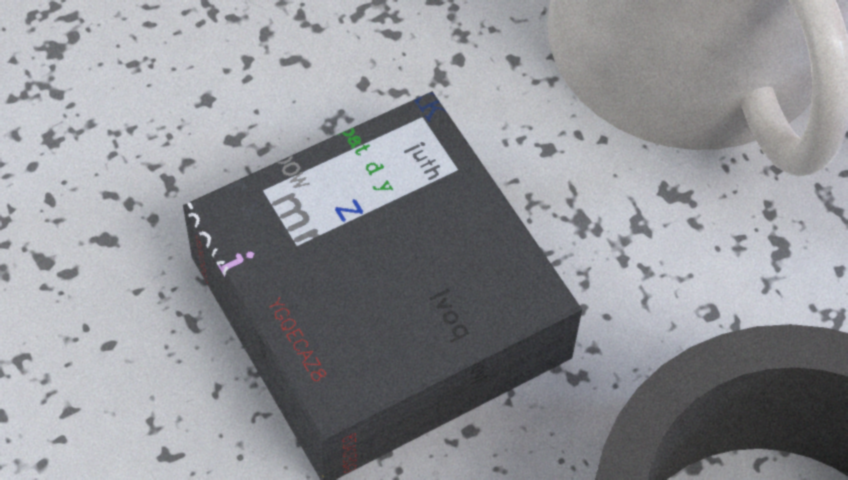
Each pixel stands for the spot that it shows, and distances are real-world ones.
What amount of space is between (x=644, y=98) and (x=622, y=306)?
0.193 ft

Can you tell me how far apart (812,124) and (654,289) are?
2.72 inches

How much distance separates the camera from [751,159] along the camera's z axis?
20.93 inches

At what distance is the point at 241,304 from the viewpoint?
1.547 ft

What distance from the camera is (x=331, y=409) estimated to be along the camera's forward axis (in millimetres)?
457

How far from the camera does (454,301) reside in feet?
1.551

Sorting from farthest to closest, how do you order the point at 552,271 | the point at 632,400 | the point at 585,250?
the point at 585,250 → the point at 552,271 → the point at 632,400

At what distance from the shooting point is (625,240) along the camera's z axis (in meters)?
0.517

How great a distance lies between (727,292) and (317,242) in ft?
0.377

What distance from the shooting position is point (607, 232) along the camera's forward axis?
0.518 metres

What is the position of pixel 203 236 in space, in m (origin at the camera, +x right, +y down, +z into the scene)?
(-0.057, -0.001, 0.481)

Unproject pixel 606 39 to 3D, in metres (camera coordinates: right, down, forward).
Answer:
(0.050, -0.055, 0.508)

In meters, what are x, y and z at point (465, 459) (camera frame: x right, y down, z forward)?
(0.011, 0.057, 0.483)

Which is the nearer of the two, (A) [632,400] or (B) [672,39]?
(A) [632,400]

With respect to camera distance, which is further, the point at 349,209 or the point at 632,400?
the point at 349,209

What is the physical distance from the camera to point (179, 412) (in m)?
0.488

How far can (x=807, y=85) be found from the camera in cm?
52.5

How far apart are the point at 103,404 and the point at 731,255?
175 mm

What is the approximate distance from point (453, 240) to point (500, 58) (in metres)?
0.086

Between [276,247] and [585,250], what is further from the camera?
[585,250]

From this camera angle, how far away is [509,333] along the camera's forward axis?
1.537ft

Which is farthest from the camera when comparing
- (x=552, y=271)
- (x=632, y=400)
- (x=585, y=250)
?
(x=585, y=250)

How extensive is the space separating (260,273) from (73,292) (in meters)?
0.061
